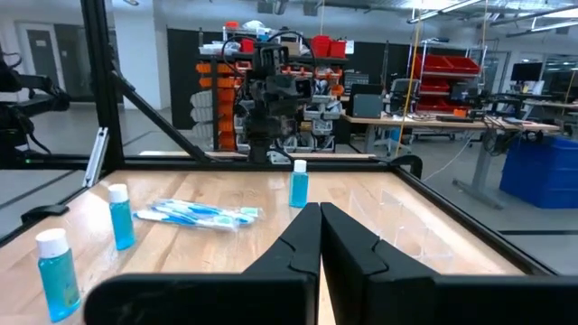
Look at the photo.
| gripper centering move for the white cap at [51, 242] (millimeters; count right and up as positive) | [-247, -116] |
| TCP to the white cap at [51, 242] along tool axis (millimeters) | 142 |
